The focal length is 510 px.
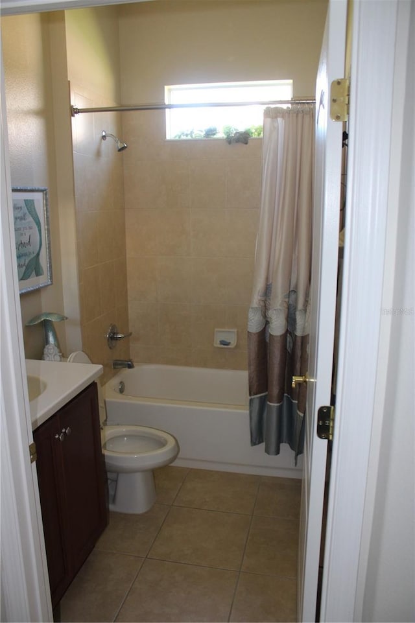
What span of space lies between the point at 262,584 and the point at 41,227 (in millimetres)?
1946

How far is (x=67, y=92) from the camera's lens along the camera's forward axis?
2645mm

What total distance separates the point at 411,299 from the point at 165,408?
6.98 feet

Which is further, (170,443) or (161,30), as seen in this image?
(161,30)

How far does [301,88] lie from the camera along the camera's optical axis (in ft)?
10.3

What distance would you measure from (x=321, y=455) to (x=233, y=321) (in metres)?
2.27

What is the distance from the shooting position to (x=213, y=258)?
3.49 m

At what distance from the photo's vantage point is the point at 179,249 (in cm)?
353

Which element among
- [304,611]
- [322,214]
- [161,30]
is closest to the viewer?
[322,214]

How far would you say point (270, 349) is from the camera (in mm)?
2729

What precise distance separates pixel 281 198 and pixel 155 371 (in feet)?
5.41

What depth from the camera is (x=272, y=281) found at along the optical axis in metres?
2.68

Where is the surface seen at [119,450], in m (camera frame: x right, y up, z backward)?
(-0.48, -0.76, -2.78)

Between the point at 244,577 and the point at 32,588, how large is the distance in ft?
3.47

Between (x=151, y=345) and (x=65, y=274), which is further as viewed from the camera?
(x=151, y=345)

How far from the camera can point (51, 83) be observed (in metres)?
2.65

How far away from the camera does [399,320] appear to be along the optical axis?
1147mm

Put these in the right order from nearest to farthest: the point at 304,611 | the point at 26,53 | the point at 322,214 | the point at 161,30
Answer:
the point at 322,214 < the point at 304,611 < the point at 26,53 < the point at 161,30

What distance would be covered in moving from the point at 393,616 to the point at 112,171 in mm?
2822

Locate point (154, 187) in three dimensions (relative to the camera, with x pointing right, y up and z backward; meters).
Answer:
(-0.36, 0.85, -3.48)

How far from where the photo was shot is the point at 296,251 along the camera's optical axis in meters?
2.64

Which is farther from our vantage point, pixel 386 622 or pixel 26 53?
pixel 26 53

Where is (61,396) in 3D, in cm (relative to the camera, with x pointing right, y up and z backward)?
(-54, -31, -187)
